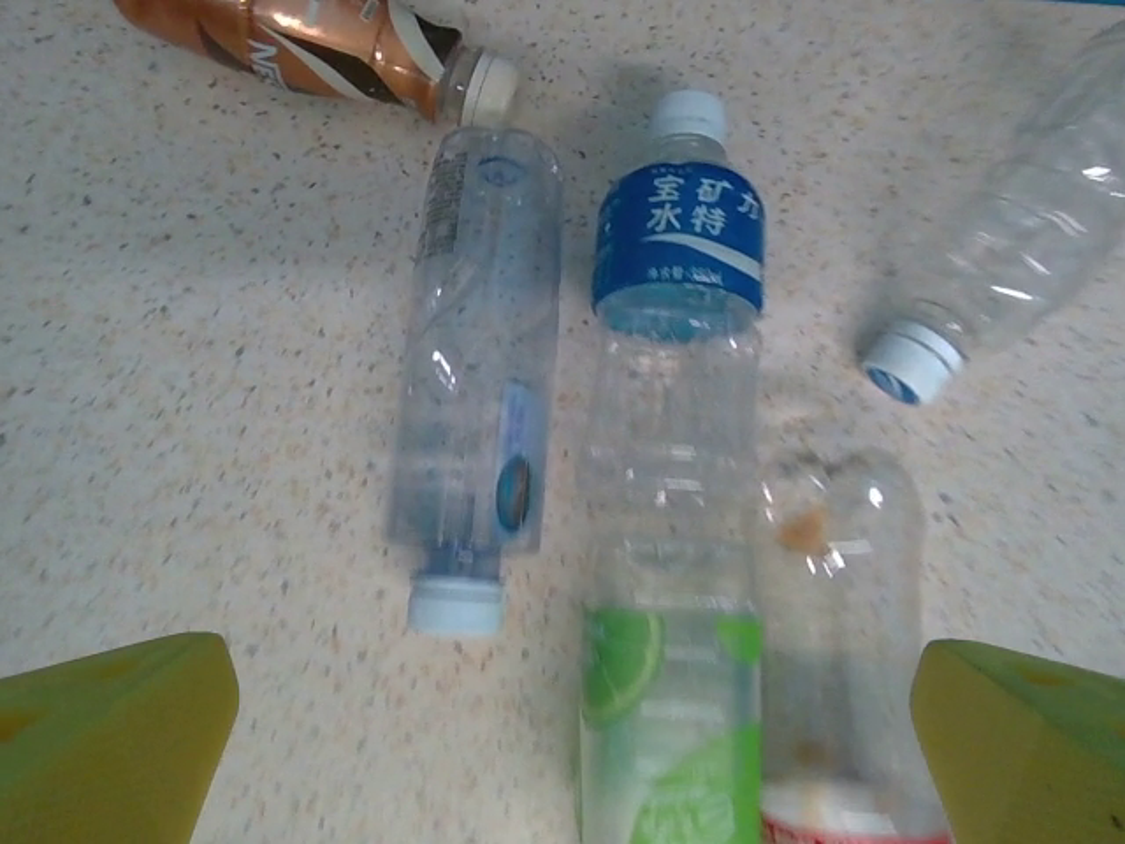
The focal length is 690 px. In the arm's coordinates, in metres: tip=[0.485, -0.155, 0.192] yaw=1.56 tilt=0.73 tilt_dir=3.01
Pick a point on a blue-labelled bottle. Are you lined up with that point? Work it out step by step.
Blue-labelled bottle: at (479, 361)
Spot straight below the gripper: (529, 622)
Error right in the picture ≈ -0.020 m
Error up in the picture ≈ 0.088 m
Picture right, in the arm's axes = (cos(yaw), sin(yaw)) = (cos(1.56), sin(1.56)) = (0.011, 1.000)
Picture up, in the arm's axes = (-sin(yaw), cos(yaw)) = (-1.000, 0.011)
Move = error right × picture right + error up × picture up = -0.020 × (0.011, 1.000) + 0.088 × (-1.000, 0.011) = (-0.088, -0.019) m
Target = tip + move = (0.485, -0.155) + (-0.088, -0.019) = (0.397, -0.174) m
Length of the move = √((-0.088)² + (-0.019)²) = 0.090 m
Lined up (within 0.02 m)? 0.090 ≥ 0.02, so no
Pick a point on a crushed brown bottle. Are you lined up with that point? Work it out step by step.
Crushed brown bottle: at (326, 48)
Spot straight below the gripper: (529, 622)
Error right in the picture ≈ -0.084 m
Error up in the picture ≈ 0.216 m
Picture right, in the arm's axes = (cos(yaw), sin(yaw)) = (cos(1.56), sin(1.56)) = (0.011, 1.000)
Picture up, in the arm's axes = (-sin(yaw), cos(yaw)) = (-1.000, 0.011)
Move = error right × picture right + error up × picture up = -0.084 × (0.011, 1.000) + 0.216 × (-1.000, 0.011) = (-0.217, -0.082) m
Target = tip + move = (0.485, -0.155) + (-0.217, -0.082) = (0.268, -0.237) m
Length of the move = √((-0.217)² + (-0.082)²) = 0.232 m
Lined up (within 0.02 m)? 0.232 ≥ 0.02, so no
